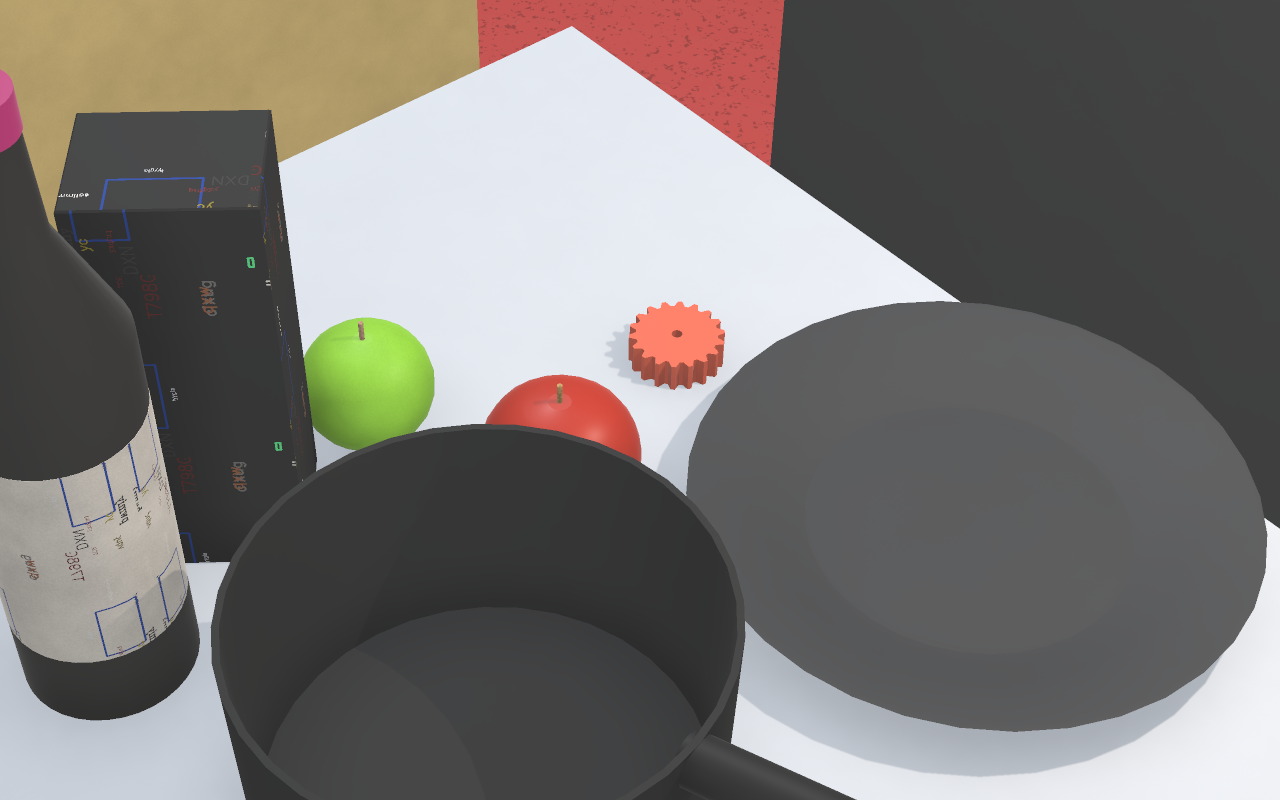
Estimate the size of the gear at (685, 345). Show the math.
True span ≈ 4.7 cm
Edges: (629, 342), (723, 348)
Span in the image = √((723 − 629)² + (348 − 342)²) = 94 px
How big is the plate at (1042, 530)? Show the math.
True span ≈ 26.4 cm
Edges: (690, 454), (1263, 578)
Span in the image = √((1263 − 690)² + (578 − 454)²) = 586 px
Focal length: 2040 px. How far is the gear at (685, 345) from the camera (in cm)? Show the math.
Depth = focal length × true span ÷ span in the image = 2040 × 4.7 ÷ 94 = 102.0 cm
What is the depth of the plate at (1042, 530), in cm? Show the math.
Depth = focal length × true span ÷ span in the image = 2040 × 26.4 ÷ 586 = 91.9 cm
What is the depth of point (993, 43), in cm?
124.6
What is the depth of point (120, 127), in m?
0.818
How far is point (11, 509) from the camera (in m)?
0.774
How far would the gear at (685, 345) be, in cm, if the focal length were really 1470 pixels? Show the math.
Depth = focal length × true span ÷ span in the image = 1470 × 4.7 ÷ 94 = 73.5 cm
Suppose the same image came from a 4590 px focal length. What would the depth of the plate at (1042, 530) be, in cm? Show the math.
Depth = focal length × true span ÷ span in the image = 4590 × 26.4 ÷ 586 = 206.8 cm
